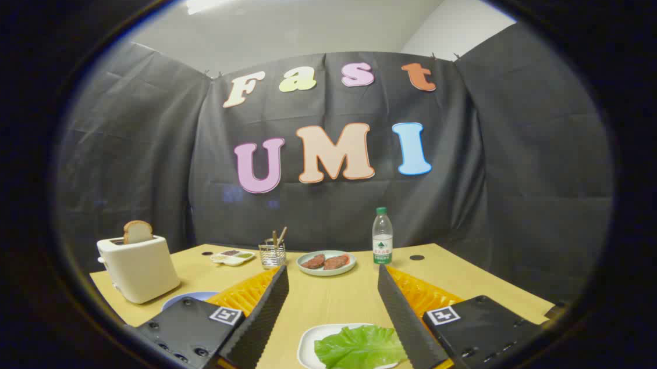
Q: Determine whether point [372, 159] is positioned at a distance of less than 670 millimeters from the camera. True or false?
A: False
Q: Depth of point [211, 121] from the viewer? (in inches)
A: 40.9 inches
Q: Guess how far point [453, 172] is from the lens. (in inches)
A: 32.0 inches
